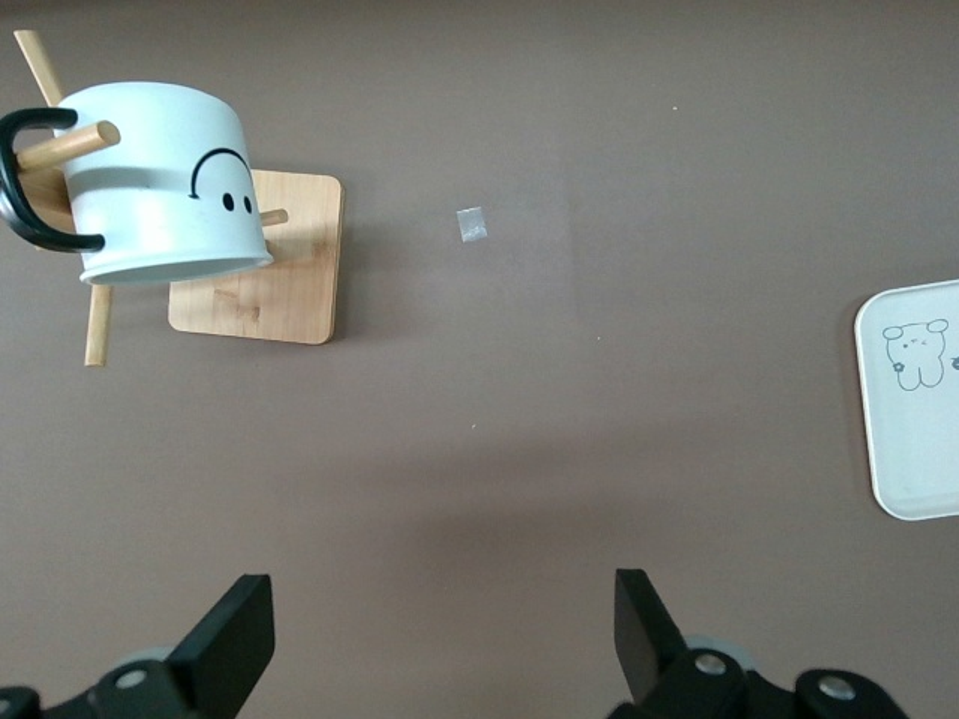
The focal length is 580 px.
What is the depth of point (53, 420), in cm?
58.5
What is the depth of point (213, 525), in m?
0.584
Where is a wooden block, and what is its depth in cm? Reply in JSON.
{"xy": [285, 300], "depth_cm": 55.8}
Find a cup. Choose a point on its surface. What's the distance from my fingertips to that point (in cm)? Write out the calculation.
Where the fingertips would meet: at (448, 585), depth ≈ 16.4 cm
Cup: at (165, 208), depth ≈ 27.7 cm
Ahead = object depth - fingertip depth = 27.7 - 16.4 = 11.3 cm
Right of the fingertips ≈ -14.3 cm
Down from the fingertips ≈ -13.8 cm
Straight-line distance = sqrt(ahead^2 + right^2 + down^2) = sqrt(11.3^2 + (-14.3)^2 + (-13.8)^2) = 22.9 cm
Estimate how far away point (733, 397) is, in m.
0.551
